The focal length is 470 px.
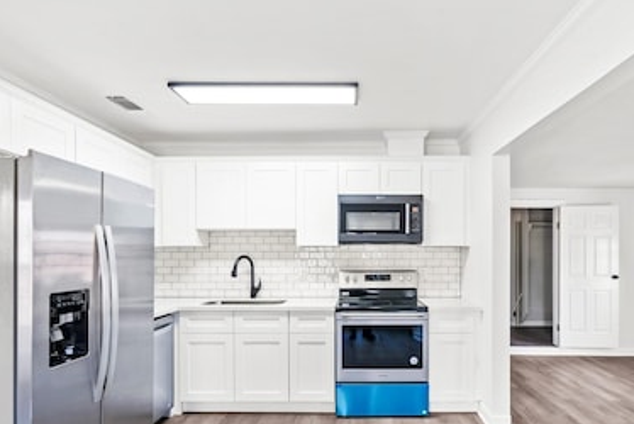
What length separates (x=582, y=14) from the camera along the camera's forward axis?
205 centimetres

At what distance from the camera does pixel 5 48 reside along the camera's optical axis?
2.79 m

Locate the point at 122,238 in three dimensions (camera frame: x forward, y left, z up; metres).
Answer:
(2.71, 1.05, -0.16)

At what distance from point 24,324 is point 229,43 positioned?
5.36 feet

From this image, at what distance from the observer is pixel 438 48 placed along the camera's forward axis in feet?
8.38

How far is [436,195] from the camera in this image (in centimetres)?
415

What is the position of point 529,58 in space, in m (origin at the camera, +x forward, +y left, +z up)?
(2.60, -1.18, 0.83)

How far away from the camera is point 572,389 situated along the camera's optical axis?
4.45 metres

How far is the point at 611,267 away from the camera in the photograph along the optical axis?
5.97 meters

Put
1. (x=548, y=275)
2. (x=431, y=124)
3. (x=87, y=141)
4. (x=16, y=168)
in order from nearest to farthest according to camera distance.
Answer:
1. (x=16, y=168)
2. (x=87, y=141)
3. (x=431, y=124)
4. (x=548, y=275)

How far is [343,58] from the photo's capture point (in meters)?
2.74

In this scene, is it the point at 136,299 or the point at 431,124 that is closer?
the point at 136,299

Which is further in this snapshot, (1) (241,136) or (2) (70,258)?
(1) (241,136)

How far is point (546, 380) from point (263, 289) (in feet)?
10.5

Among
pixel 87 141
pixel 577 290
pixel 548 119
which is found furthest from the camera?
pixel 577 290

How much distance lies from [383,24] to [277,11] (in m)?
0.50

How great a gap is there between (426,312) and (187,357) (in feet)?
6.69

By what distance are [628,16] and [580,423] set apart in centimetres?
320

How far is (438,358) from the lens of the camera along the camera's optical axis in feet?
12.4

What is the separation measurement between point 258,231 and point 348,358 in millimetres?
1558

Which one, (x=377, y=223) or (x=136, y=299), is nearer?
(x=136, y=299)

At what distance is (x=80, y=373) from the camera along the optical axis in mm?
2276

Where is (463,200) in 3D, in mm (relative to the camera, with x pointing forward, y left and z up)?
(4130, -1316, 86)
